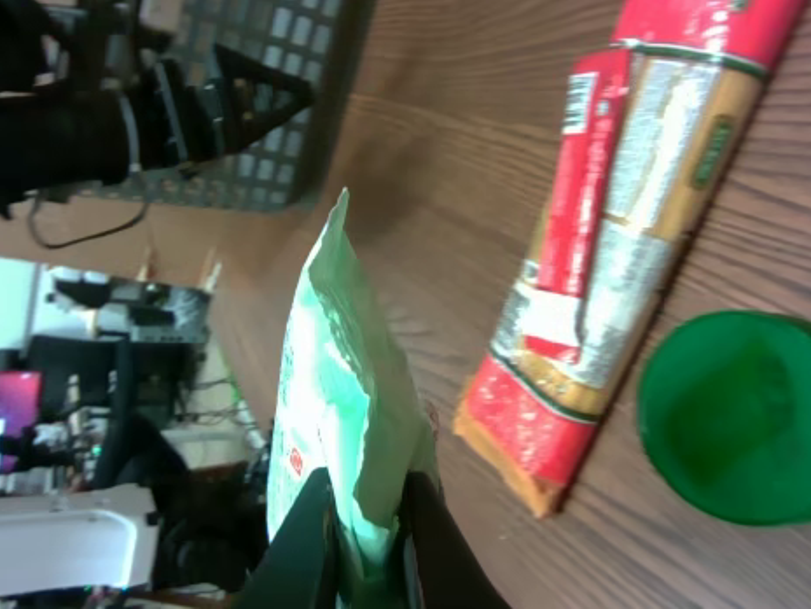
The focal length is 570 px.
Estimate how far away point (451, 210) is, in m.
0.44
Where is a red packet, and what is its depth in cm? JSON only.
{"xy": [630, 207], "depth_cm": 27.4}
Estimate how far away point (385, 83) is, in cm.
55.9
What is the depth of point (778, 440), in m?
0.17
